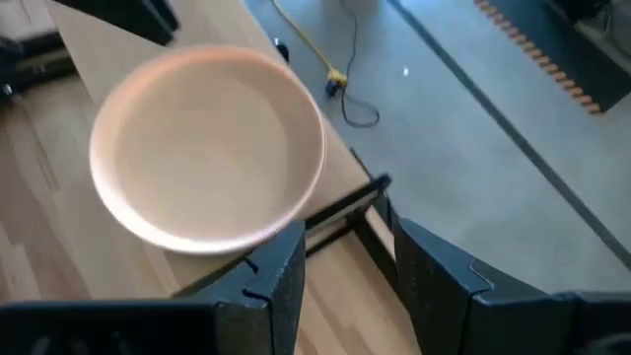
**Answer this for the image: the spot at pixel (379, 274) closer to the camera than the spot at pixel (613, 134)?**
yes

**Answer this for the image: the spot at pixel (416, 21) closer to the camera than the spot at pixel (63, 256)?**
no

**Answer this for the image: the spot at pixel (374, 284) closer to the camera than the spot at pixel (242, 44)?**
no

**From the camera, how far is the spot at pixel (35, 265)? Use centimetres.**
The spot at pixel (35, 265) is at a depth of 38 cm.

**how far is the spot at pixel (374, 284) from the spot at pixel (416, 21) in real life
Use centimetres.**
A string stretched from the spot at pixel (416, 21) to the spot at pixel (374, 284) would measure 188 cm.

**how far away is the spot at pixel (379, 274) from the spot at pixel (242, 44)
Use centimetres.**
The segment joining the spot at pixel (242, 44) and the spot at pixel (379, 274) has a length of 34 cm.

**Could you work out the distance between the spot at pixel (35, 265) and the spot at pixel (613, 134)? Use centimetres.**
Measured point to point, the spot at pixel (35, 265) and the spot at pixel (613, 134) are 244 cm apart.

